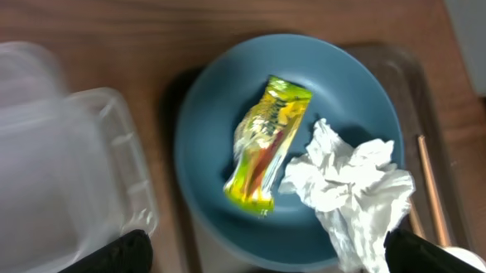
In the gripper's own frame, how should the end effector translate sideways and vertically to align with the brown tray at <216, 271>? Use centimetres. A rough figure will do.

5 centimetres left, 14 centimetres down

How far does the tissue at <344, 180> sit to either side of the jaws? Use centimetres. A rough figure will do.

7 centimetres right

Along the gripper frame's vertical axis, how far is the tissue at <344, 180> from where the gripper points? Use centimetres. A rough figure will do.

6 centimetres down

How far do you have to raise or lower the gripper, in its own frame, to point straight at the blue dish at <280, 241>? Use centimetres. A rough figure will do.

12 centimetres down

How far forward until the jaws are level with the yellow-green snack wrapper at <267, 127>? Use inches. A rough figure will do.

7 inches

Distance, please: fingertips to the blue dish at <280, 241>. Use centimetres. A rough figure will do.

17 centimetres

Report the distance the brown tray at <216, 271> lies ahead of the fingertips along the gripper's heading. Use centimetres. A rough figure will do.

10 centimetres

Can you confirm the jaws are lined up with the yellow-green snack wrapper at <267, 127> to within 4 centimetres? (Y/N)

Y

